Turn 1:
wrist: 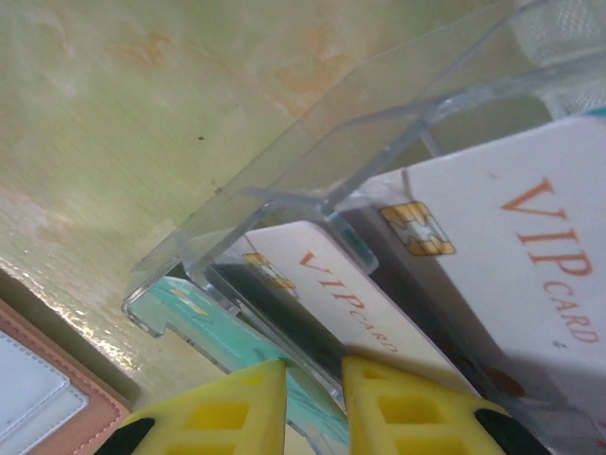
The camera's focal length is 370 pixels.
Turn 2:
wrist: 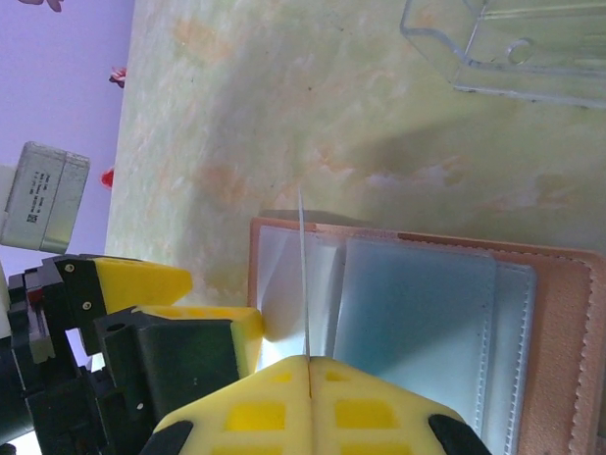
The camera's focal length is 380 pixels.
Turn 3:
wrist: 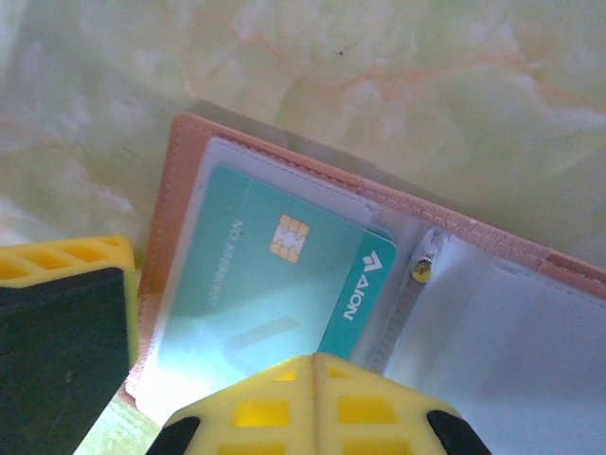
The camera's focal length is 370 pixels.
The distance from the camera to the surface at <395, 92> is 91 millimetres.
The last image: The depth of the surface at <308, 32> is 97 millimetres.
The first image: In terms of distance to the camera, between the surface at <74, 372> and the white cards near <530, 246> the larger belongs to the surface at <74, 372>.
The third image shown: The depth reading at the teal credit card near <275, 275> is 99 millimetres.
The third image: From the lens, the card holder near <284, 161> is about 96 millimetres away.
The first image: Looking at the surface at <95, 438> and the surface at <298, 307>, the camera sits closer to the surface at <298, 307>.
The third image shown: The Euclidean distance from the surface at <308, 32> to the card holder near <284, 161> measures 35 millimetres.
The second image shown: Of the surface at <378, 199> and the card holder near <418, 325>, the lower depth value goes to the card holder near <418, 325>.
